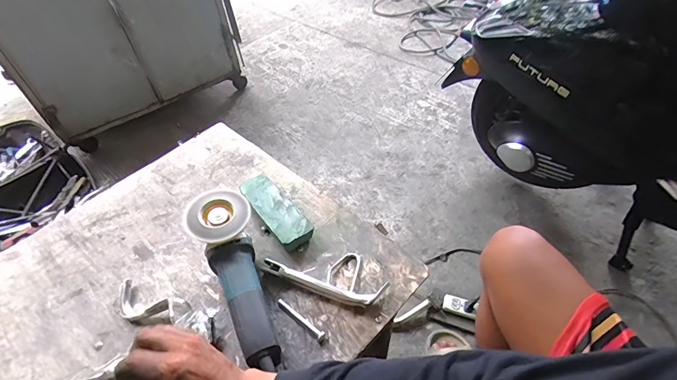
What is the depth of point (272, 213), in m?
0.671
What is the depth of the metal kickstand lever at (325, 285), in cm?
61.4
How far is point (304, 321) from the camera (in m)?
0.559
